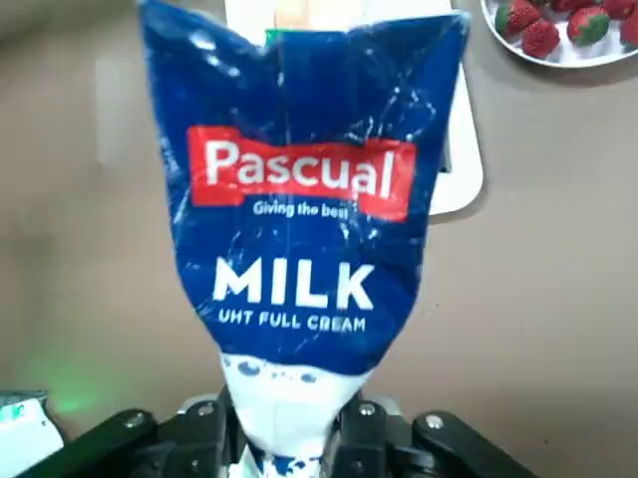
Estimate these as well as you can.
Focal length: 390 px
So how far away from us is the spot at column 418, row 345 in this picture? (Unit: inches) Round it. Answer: It's roughly 16 in from the lens.
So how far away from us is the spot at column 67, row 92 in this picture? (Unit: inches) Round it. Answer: About 24 in from the camera.
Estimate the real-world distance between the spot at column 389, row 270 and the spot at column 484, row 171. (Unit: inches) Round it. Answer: Close to 14 in.
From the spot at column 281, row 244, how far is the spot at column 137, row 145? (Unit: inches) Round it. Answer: The distance is about 22 in.
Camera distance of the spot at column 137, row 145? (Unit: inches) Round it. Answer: It's 22 in away.
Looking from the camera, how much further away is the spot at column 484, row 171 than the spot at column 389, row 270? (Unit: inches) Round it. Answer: 12 in, approximately.
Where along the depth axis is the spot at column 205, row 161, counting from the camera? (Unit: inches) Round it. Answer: Maybe 3 in.
